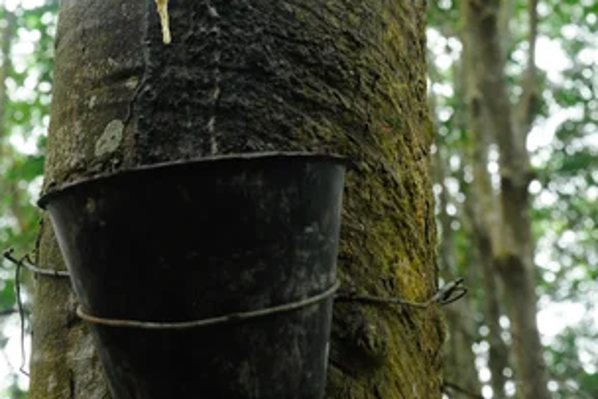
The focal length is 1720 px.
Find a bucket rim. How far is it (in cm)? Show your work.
Pixel: (197, 162)
Opposite edges: (36, 201), (351, 158)
Apparent size = sqrt((351 - 36)**2 + (201 - 158)**2) = 318 px
Physical size ~ 14.0 cm
Depth = focal length * physical size / apparent size = 1720 * 14.0 / 318 = 75.7 cm
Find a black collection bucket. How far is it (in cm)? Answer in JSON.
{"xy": [201, 276], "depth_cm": 72.3}
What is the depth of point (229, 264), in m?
0.725
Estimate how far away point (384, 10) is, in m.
0.897
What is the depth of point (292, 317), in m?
0.736
